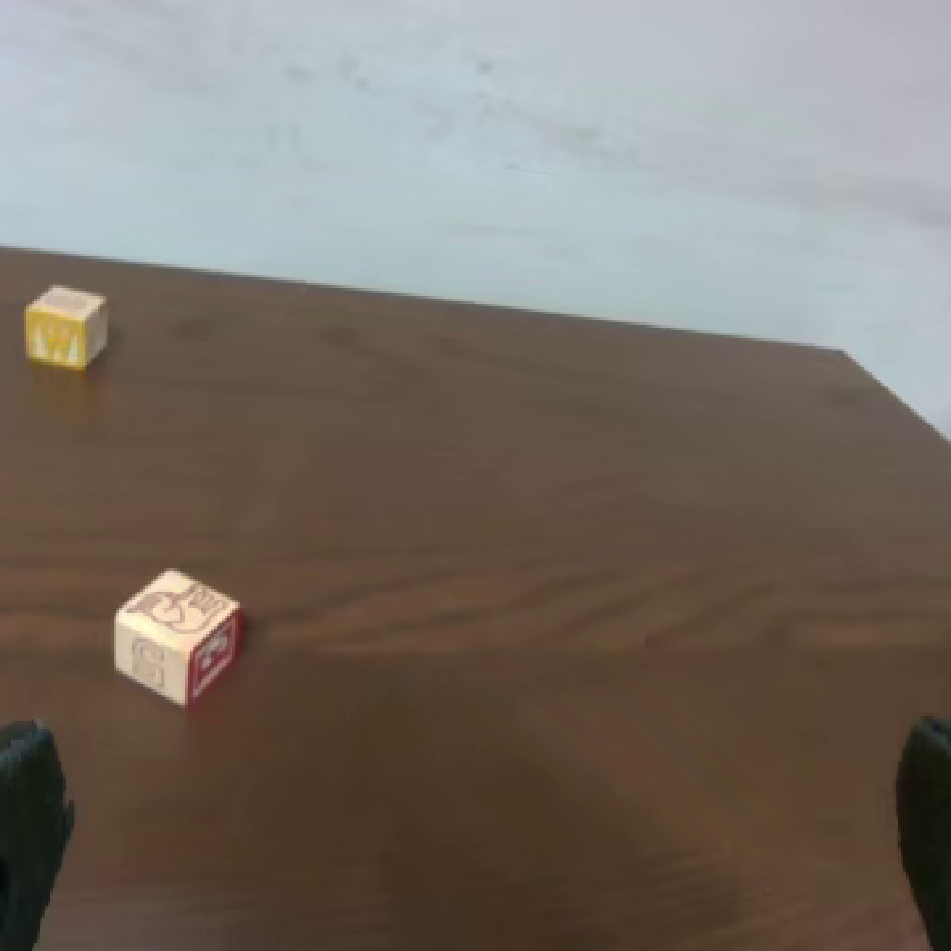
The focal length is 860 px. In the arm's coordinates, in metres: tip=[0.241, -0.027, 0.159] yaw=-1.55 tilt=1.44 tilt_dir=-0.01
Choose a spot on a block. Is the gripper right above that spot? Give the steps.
Block: pixel (178, 619)
Spot straight below the gripper: below the image
Gap right in the image ≈ -0.073 m
Gap up in the image ≈ 0.156 m
Image right, in the arm's axes = (cos(yaw), sin(yaw)) = (cos(-1.55), sin(-1.55)) = (0.021, -1.000)
Image up, in the arm's axes = (-sin(yaw), cos(yaw)) = (1.000, 0.021)
Move = gap right × image right + gap up × image up = -0.073 × (0.021, -1.000) + 0.156 × (1.000, 0.021) = (0.154, 0.076) m
Goal = tip + move = (0.241, -0.027) + (0.154, 0.076) = (0.395, 0.049) m
Distance to move = √(0.154² + 0.076²) = 0.172 m
Lined up (within 0.02 m)? 0.172 ≥ 0.02, so no
